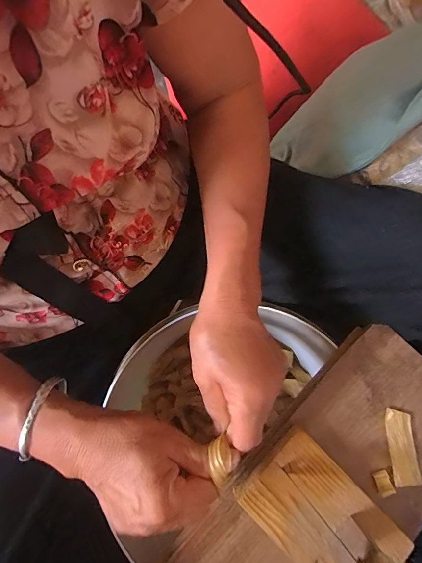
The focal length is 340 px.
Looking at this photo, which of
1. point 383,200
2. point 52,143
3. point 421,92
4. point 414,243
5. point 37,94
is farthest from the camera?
point 421,92

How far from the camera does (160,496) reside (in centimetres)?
23.8

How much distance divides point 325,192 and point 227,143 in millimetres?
127

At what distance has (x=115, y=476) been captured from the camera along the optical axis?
0.25m

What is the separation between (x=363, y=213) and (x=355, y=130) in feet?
0.46

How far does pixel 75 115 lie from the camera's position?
19.8 centimetres

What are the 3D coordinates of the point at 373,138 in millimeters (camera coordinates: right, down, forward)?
(179, -158, 379)

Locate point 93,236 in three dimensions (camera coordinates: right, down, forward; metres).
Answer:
(-0.095, -0.037, 0.277)

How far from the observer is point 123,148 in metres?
0.24

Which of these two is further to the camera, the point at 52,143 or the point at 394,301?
the point at 394,301

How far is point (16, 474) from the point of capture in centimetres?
31.5

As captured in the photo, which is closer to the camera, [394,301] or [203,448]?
[203,448]

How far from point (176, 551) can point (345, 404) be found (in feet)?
0.72

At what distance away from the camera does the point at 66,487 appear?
34.1 cm

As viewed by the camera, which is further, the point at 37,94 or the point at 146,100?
the point at 146,100

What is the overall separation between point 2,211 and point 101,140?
0.07 meters

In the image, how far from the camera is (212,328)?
0.27 m

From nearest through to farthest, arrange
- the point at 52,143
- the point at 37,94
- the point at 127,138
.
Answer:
the point at 37,94
the point at 52,143
the point at 127,138

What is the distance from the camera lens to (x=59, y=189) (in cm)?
21.8

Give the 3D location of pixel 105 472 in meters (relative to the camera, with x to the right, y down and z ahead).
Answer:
(-0.077, 0.139, 0.250)

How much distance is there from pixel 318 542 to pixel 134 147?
1.226 ft

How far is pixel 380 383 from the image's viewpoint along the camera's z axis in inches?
14.30

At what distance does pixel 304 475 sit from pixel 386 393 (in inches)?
4.77
